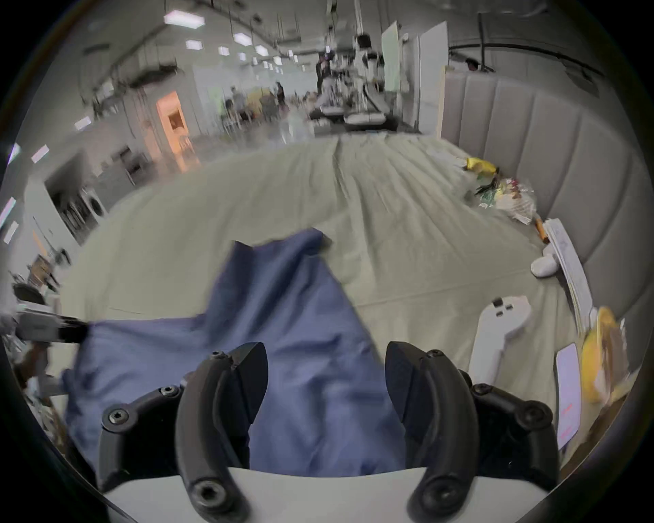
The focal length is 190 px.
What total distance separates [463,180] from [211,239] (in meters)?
0.575

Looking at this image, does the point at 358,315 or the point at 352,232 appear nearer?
the point at 358,315

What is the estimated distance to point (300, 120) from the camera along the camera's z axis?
162.02 inches

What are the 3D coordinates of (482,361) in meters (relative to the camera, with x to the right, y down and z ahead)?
(0.156, 0.100, 0.136)

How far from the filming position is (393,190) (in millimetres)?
361

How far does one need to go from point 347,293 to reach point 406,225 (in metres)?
0.154

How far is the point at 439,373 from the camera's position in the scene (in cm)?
6.0

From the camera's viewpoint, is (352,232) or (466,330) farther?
(352,232)

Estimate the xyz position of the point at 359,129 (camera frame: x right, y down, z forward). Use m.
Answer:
(0.411, -1.680, 2.077)

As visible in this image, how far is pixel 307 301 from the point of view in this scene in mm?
213

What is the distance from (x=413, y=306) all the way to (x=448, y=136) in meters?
0.842

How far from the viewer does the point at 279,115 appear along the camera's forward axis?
15.440 feet

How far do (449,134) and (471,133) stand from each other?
15.7cm

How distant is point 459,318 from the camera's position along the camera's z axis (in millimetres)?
182

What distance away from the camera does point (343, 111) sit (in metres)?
2.829

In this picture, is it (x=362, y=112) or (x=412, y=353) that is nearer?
(x=412, y=353)

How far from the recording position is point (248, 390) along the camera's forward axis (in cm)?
7.6

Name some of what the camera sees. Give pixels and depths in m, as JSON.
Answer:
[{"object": "shirt", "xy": [301, 319], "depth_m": 0.200}]
